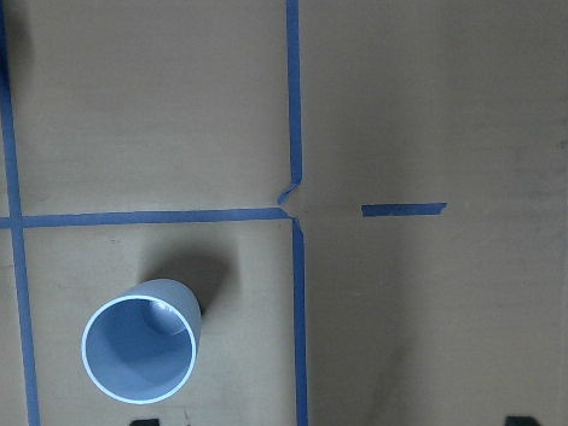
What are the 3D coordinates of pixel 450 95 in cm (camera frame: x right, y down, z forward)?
(14.1, -9.9, 47.3)

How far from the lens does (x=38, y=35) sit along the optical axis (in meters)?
0.463

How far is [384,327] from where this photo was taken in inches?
19.53

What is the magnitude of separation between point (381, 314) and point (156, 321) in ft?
0.652

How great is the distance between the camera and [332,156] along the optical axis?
0.478 metres

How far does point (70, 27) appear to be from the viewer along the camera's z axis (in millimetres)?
462

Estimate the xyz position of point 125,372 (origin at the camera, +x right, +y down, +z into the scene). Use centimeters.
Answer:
(-12.0, 12.1, 42.4)

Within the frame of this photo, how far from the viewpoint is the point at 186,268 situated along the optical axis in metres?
0.488

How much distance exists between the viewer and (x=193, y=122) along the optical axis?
1.551 feet

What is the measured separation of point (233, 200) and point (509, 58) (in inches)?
10.34

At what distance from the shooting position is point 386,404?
0.504m

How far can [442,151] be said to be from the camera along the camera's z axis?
478mm

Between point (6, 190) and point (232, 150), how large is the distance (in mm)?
194

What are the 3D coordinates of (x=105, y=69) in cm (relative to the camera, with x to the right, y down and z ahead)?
(-14.7, -11.9, 46.7)

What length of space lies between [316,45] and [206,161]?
0.134 meters

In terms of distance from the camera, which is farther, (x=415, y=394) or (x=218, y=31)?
(x=415, y=394)

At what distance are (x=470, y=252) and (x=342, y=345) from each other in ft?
0.460

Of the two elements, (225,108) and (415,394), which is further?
(415,394)

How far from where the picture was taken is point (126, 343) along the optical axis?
17.81 inches

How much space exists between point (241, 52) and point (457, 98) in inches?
7.34
